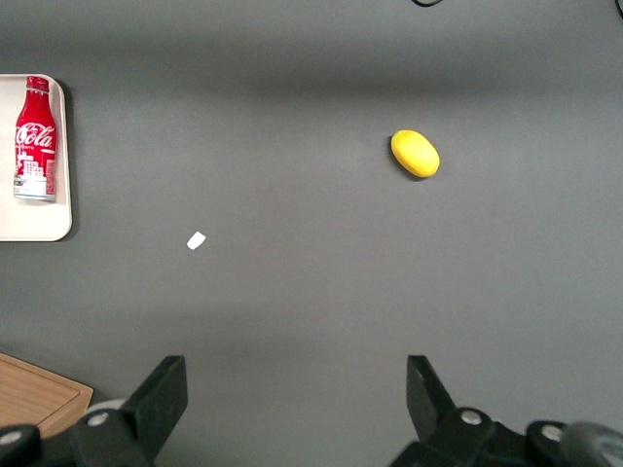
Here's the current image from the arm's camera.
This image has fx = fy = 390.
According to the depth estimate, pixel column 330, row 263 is 59.5 cm from the camera.
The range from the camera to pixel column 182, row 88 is 56.3 cm.
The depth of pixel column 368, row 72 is 56.6 cm.
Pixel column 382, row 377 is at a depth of 62.3 cm.
